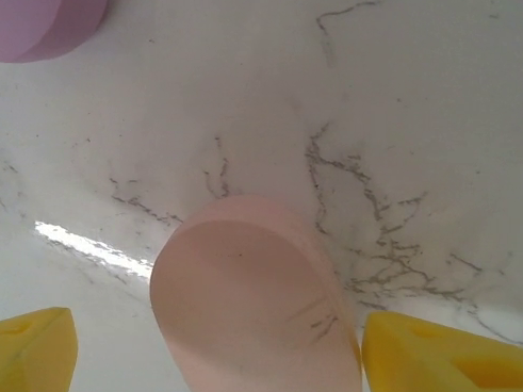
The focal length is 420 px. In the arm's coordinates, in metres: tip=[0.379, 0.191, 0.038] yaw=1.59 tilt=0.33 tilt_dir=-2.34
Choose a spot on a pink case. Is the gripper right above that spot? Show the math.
Pink case: at (255, 314)
Going straight down, the gripper lands at: (223, 323)
Offset right in the image ≈ 0.007 m
Offset up in the image ≈ 0.004 m
Image right, in the arm's axes = (cos(yaw), sin(yaw)) = (cos(1.59), sin(1.59)) = (-0.019, 1.000)
Image up, in the arm's axes = (-sin(yaw), cos(yaw)) = (-1.000, -0.019)
Move = offset right × image right + offset up × image up = 0.007 × (-0.019, 1.000) + 0.004 × (-1.000, -0.019) = (-0.004, 0.007) m
Target = tip + move = (0.379, 0.191) + (-0.004, 0.007) = (0.375, 0.198) m
Length of the move = √((-0.004)² + 0.007²) = 0.008 m
Lined up (within 0.02 m)? 0.008 < 0.02, so yes
